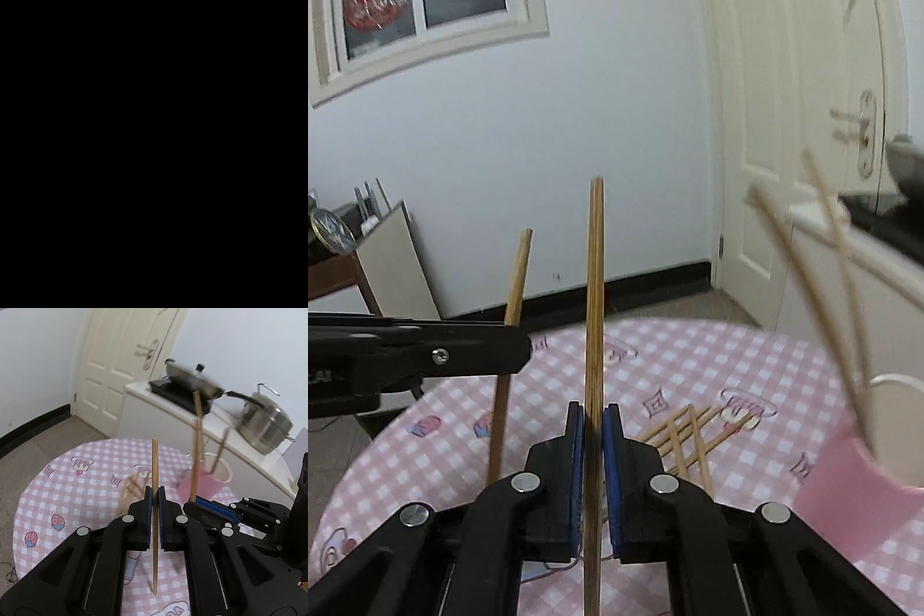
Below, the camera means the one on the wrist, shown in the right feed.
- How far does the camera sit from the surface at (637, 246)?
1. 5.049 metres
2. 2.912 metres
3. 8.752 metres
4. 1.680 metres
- 4.
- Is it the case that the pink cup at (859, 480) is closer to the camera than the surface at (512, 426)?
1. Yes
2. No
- 1.
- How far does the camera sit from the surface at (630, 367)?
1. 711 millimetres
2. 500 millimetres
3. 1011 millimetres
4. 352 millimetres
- 4.
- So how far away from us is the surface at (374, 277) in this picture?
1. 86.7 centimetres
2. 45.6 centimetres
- 1.
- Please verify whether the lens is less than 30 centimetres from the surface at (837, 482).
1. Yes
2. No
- 1.
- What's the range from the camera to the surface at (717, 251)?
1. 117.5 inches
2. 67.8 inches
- 2.
